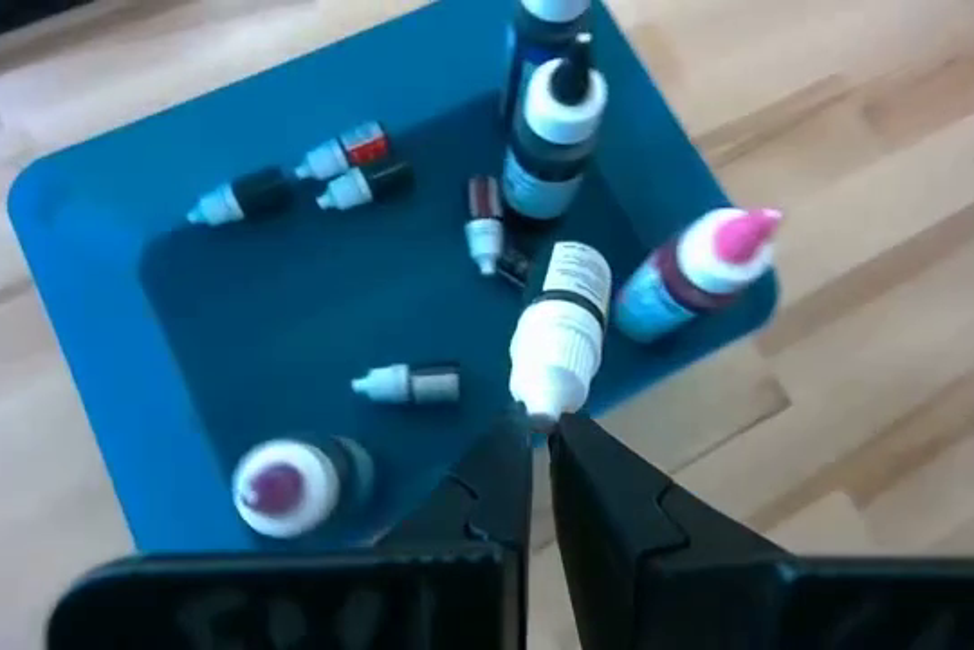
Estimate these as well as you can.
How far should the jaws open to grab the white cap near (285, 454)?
About 3.2 cm.
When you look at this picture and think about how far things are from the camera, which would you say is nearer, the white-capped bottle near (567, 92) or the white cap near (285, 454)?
The white cap.
